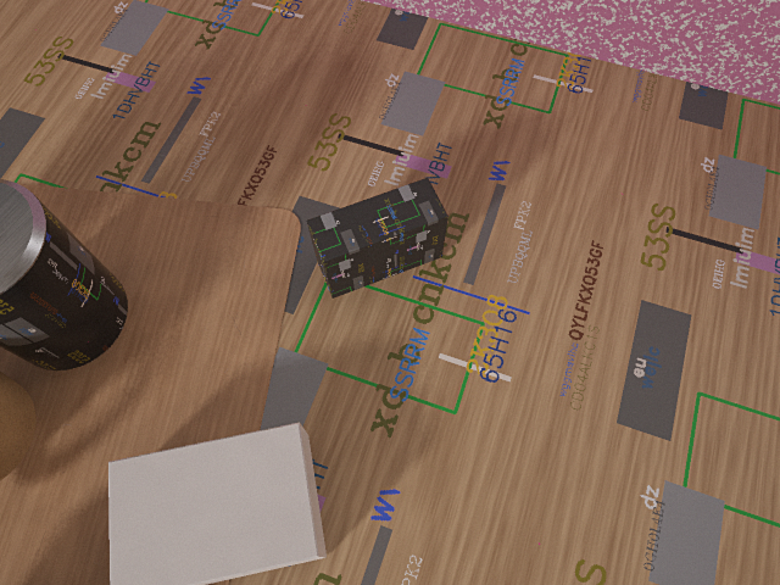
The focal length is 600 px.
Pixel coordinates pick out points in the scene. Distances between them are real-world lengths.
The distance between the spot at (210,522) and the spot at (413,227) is 19.6 centimetres.
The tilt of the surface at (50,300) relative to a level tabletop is 90°.
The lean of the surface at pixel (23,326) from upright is 0°.
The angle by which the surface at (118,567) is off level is 0°.
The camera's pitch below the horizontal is 66°.
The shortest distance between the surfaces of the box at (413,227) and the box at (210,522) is 9.1 centimetres.
